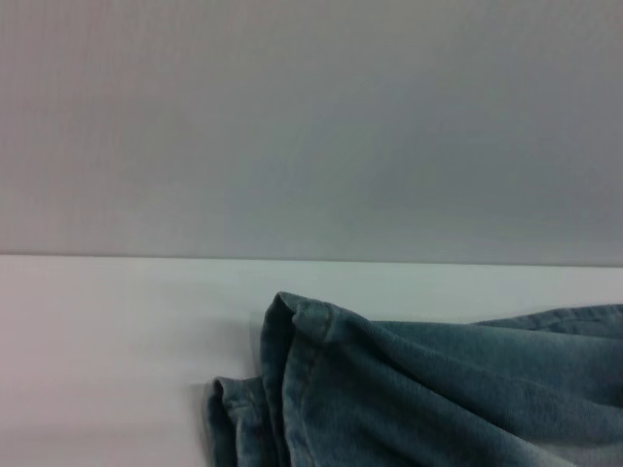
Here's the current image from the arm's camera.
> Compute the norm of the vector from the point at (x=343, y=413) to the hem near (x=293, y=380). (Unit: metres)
0.030 meters
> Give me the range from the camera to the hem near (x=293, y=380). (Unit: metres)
0.303 meters
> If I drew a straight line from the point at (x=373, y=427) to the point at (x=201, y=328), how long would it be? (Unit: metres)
0.101 meters
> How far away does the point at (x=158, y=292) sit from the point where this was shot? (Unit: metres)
0.319 meters
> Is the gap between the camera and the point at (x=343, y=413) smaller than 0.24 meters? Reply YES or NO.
NO
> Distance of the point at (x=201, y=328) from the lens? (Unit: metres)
0.312 meters
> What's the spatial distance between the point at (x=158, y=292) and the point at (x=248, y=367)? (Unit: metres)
0.064 meters
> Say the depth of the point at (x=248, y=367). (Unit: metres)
0.304 meters
